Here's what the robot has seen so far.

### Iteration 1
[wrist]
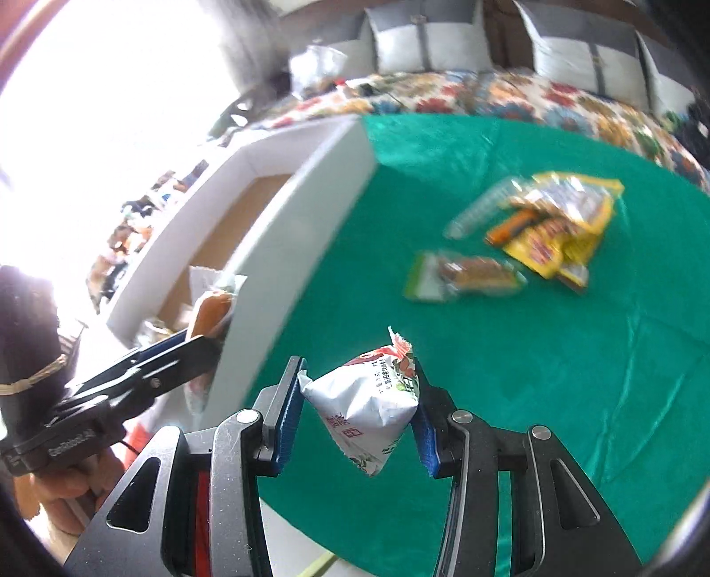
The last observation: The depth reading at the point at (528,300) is two hundred twenty-seven millimetres.

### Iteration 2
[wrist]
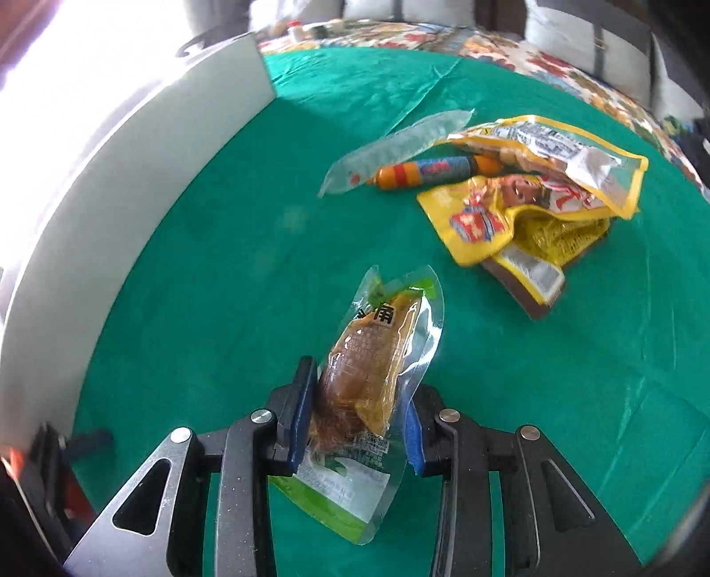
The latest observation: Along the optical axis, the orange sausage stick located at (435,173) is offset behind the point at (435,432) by eighty-eight millimetres.

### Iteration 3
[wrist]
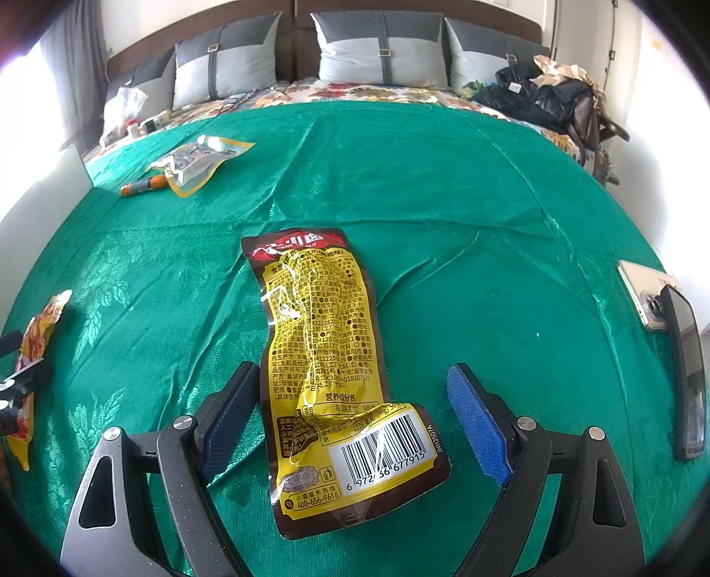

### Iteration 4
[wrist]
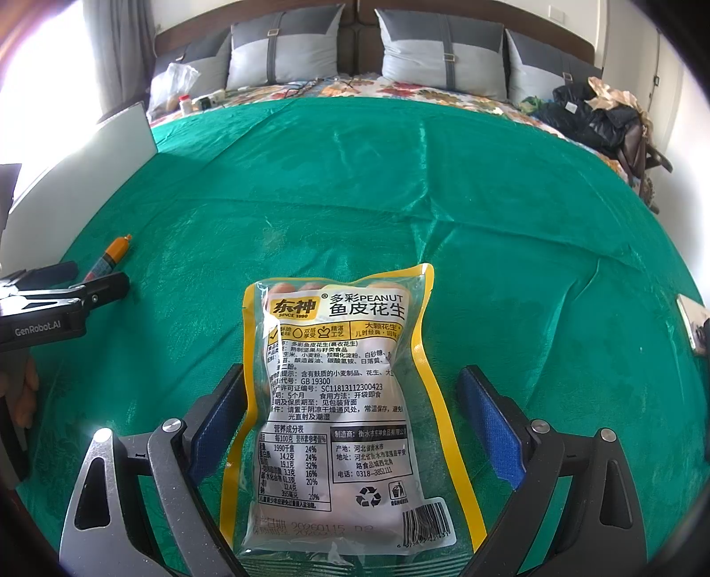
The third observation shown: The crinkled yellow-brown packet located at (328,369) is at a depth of one hundred millimetres.
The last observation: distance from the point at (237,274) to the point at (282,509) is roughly one hundred twenty-eight millimetres
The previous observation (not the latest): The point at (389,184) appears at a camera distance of two hundred eleven millimetres.
